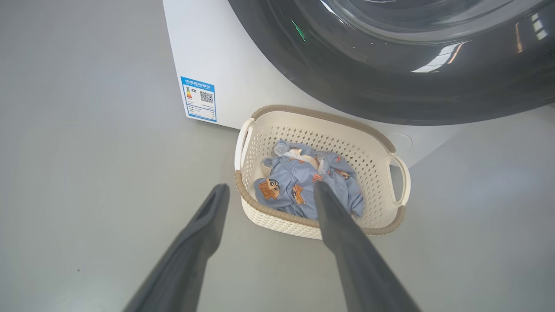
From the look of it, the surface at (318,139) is 0.47 meters from the camera.
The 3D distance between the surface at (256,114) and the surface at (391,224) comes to 0.29 meters.
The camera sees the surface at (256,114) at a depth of 0.39 meters.
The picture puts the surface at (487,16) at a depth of 0.24 meters.
